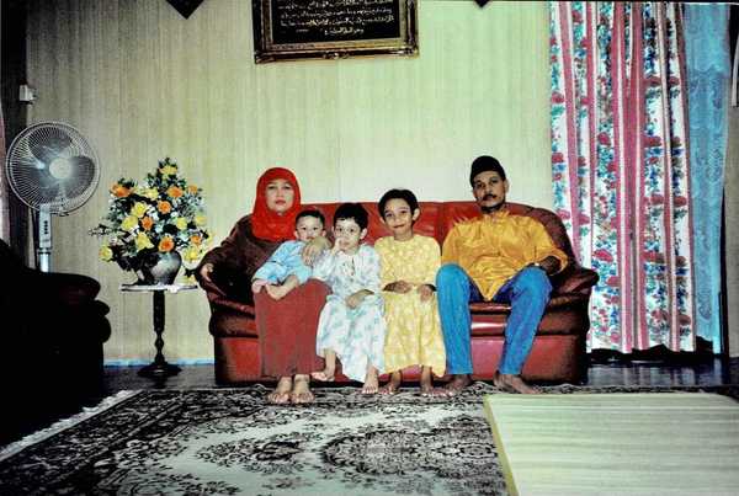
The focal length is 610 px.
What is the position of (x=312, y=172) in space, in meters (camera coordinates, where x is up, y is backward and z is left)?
(0.50, -4.09, 0.38)

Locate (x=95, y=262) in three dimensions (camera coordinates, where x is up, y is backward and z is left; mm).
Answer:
(-100, -4145, 1855)

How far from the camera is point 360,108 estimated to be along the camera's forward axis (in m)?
4.07

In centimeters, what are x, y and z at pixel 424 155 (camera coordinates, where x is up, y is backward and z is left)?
(61, -404, -36)

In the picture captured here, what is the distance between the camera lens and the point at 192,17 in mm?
4109

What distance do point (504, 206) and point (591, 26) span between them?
1.45m

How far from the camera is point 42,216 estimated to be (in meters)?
3.33

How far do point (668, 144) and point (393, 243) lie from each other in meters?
1.93

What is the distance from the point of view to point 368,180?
13.4 ft

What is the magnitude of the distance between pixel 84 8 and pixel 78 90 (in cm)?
56

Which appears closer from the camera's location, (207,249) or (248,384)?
(248,384)

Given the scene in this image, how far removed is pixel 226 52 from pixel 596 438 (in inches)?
137

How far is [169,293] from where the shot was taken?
4.12 meters

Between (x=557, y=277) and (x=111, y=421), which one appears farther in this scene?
(x=557, y=277)

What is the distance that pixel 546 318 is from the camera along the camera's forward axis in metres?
2.93

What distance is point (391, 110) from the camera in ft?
13.3

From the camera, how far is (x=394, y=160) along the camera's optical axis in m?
4.05

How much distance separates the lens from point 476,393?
2809mm

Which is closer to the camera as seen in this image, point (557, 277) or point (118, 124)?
point (557, 277)

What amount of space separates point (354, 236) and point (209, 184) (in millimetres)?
1497

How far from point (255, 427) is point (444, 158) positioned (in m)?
2.34

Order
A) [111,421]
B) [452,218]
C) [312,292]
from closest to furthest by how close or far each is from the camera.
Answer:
[111,421], [312,292], [452,218]

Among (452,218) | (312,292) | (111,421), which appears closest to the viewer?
(111,421)
